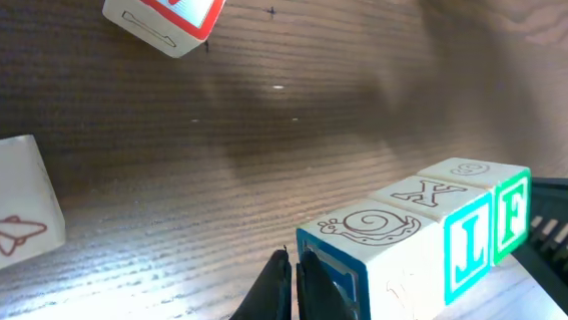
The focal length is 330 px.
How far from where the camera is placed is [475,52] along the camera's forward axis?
25.8 cm

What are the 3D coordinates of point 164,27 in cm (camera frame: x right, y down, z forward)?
(-3.8, -4.2, 10.4)

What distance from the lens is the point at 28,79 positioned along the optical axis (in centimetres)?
10.5

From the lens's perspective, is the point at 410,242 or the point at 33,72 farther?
the point at 33,72

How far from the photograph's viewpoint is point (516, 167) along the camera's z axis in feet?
0.39

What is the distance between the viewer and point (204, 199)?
0.459 feet

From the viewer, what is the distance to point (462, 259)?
9.7cm

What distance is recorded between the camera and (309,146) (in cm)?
16.9

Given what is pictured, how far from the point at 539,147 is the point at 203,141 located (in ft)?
1.26

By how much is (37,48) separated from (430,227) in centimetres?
13.2

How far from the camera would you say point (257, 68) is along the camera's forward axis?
150 millimetres

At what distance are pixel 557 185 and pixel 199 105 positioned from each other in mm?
151

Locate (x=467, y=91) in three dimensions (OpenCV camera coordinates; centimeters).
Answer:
(14.8, -5.5, 25.5)

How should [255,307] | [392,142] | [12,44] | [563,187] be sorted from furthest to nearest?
[392,142]
[563,187]
[12,44]
[255,307]

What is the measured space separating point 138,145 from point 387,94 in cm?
14.6

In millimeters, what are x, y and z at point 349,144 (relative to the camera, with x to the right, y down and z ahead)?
(37, -9, 185)

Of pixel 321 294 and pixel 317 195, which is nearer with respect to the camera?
pixel 321 294

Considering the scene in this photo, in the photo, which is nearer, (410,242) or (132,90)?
(410,242)

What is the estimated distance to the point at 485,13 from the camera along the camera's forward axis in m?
0.27

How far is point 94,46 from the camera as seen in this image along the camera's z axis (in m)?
0.11

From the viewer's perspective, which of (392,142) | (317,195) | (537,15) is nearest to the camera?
(317,195)

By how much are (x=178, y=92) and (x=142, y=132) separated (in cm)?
2.1

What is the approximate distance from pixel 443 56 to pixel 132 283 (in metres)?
0.24
